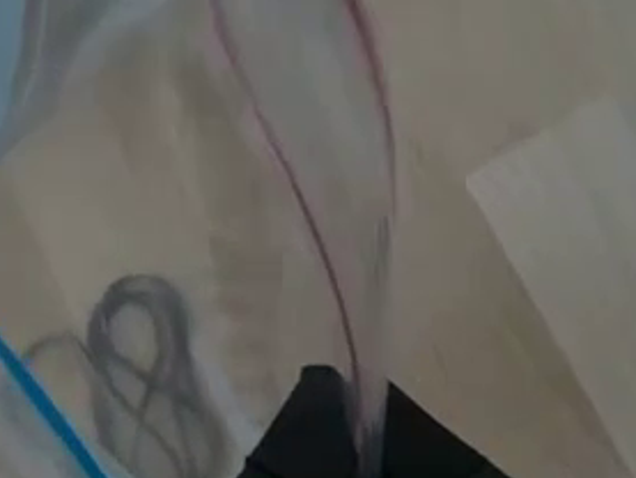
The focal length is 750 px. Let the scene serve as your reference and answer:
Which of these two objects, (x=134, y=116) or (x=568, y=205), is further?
(x=134, y=116)

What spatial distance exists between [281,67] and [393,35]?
0.112ft

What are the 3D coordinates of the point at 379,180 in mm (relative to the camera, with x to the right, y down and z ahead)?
(17, -16, 212)

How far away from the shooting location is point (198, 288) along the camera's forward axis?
0.225m

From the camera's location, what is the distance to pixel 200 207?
22.7 cm

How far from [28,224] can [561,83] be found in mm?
170

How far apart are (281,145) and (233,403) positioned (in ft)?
0.255

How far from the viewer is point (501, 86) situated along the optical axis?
0.204 m

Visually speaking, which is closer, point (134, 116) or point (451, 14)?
point (451, 14)

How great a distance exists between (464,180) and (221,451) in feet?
0.347

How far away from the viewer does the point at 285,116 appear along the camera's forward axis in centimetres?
22.1

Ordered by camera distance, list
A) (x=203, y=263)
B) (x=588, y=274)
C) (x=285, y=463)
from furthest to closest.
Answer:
(x=203, y=263) > (x=588, y=274) > (x=285, y=463)

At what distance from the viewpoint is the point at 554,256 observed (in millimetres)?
197

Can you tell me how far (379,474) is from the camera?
3.11 inches

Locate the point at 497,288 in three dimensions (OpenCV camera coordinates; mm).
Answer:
(48, 13, 200)

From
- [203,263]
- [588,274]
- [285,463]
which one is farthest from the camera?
[203,263]

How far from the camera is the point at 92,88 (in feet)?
0.784

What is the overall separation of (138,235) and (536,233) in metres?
0.118

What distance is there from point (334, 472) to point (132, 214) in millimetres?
176

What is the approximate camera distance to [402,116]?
0.211m

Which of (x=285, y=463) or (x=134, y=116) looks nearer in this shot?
(x=285, y=463)

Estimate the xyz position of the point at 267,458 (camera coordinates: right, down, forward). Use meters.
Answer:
(-0.005, 0.022, 0.074)

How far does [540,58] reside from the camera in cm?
20.2
